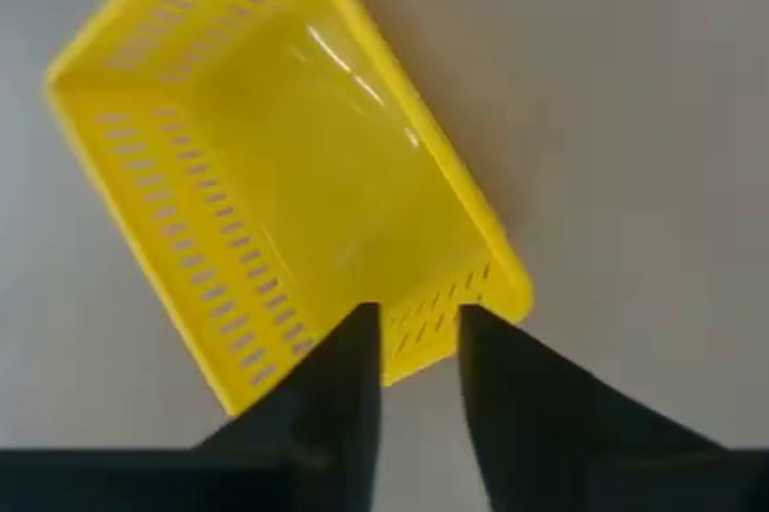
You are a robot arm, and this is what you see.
The forward distance from the fingertips along the gripper's pointing direction to the yellow basket @ (297, 203) is 5 inches.
